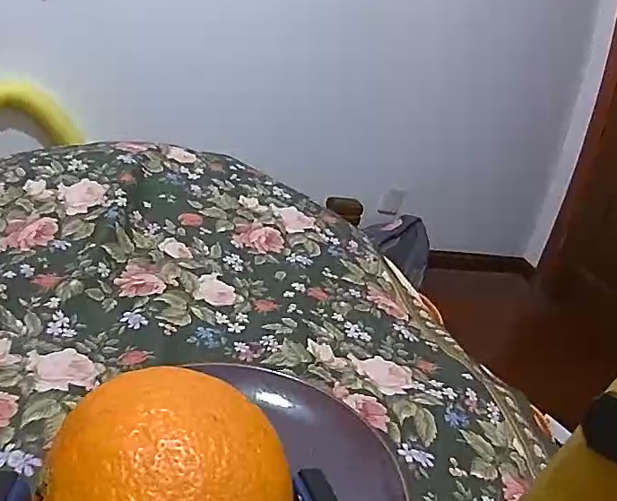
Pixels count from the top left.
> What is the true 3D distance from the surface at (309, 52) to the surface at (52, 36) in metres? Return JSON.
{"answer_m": 0.72}
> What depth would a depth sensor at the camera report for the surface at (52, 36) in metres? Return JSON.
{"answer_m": 1.23}
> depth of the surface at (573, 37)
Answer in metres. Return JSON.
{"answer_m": 1.97}
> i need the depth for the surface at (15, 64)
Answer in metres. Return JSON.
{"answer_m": 1.21}
